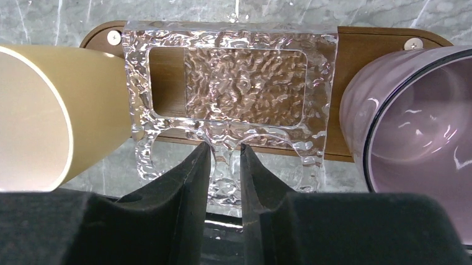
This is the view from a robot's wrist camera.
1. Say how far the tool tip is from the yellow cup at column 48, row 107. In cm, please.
13.5 cm from the fingertips.
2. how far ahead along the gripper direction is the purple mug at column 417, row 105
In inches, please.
That'd be 1.8 in.
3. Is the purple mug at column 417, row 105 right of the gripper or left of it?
That's right.
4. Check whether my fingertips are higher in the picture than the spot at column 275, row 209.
Yes.
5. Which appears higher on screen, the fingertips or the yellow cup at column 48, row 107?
In the 2D image, the yellow cup at column 48, row 107 appears higher than the fingertips.
